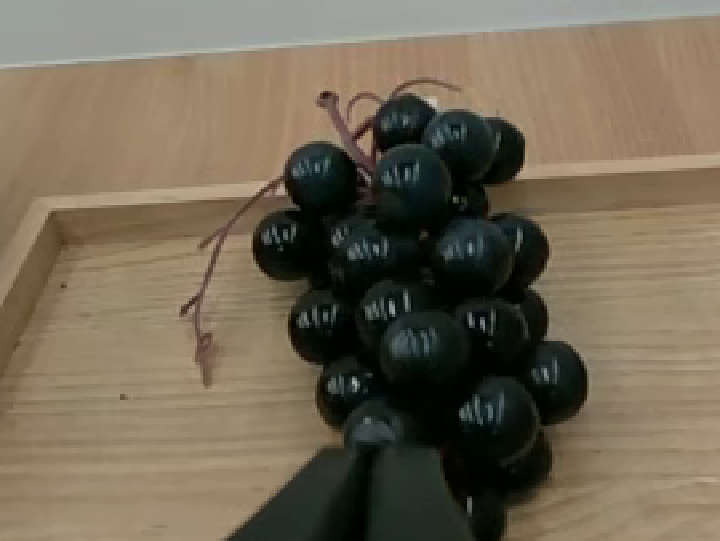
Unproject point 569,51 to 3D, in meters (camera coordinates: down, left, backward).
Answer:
(-0.098, -0.094, -0.450)

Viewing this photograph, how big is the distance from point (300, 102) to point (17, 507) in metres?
0.220

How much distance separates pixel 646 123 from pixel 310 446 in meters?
0.201

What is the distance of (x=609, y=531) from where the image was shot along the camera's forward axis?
0.246 metres

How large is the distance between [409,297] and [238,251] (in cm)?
11.2

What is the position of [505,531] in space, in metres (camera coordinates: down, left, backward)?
(0.063, -0.035, -0.249)

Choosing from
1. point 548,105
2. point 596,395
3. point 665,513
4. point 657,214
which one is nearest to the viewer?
point 665,513

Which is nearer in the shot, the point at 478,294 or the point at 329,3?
the point at 478,294

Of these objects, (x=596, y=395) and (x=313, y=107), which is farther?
(x=313, y=107)

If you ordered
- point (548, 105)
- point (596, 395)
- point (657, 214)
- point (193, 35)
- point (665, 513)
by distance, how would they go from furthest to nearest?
point (193, 35), point (548, 105), point (657, 214), point (596, 395), point (665, 513)

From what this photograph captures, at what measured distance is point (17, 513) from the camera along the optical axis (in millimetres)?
278

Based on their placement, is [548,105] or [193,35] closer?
[548,105]

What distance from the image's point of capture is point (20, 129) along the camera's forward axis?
45.5 centimetres

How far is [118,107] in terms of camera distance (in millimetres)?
459

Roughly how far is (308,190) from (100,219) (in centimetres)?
9.5

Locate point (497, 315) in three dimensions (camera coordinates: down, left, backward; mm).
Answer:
(11, -33, -248)

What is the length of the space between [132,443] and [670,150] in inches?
8.63

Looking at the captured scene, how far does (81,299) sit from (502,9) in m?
0.236

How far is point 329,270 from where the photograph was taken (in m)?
0.300

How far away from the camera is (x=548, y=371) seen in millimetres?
251

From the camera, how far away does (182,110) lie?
0.451 metres

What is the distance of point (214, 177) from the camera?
1.336ft

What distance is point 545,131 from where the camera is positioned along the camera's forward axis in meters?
0.401
